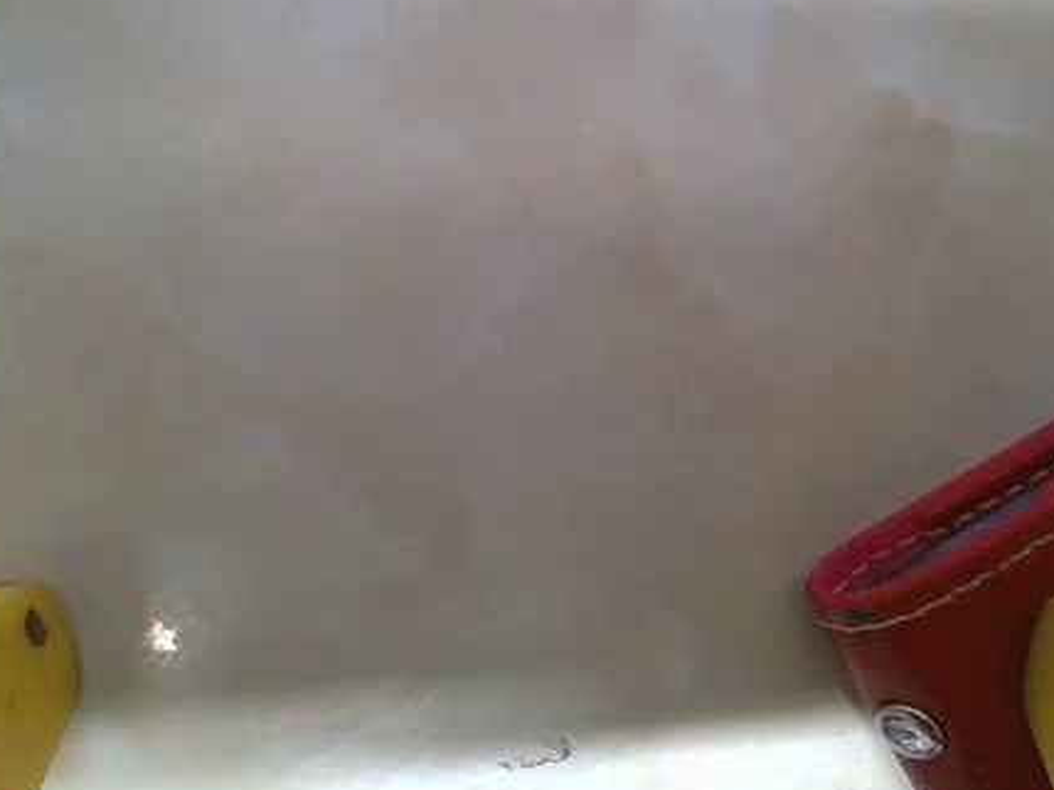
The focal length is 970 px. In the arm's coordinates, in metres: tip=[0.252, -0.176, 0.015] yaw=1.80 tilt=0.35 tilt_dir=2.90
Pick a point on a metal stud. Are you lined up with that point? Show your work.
Metal stud: at (907, 732)
Spot straight below the gripper: (539, 610)
Offset right in the image: about 0.037 m
Offset up in the image: about -0.012 m
Image right, in the arm's axes = (cos(yaw), sin(yaw)) = (cos(1.80), sin(1.80)) = (-0.227, 0.974)
Image up, in the arm's axes = (-sin(yaw), cos(yaw)) = (-0.974, -0.227)
Move = offset right * image right + offset up * image up = 0.037 * (-0.227, 0.974) + (-0.012) * (-0.974, -0.227) = (0.003, 0.039) m
New position = tip + move = (0.252, -0.176) + (0.003, 0.039) = (0.255, -0.137) m
Distance to move = sqrt(0.003^2 + 0.039^2) = 0.039 m
Lined up (within 0.02 m)? 0.039 >= 0.02, so no
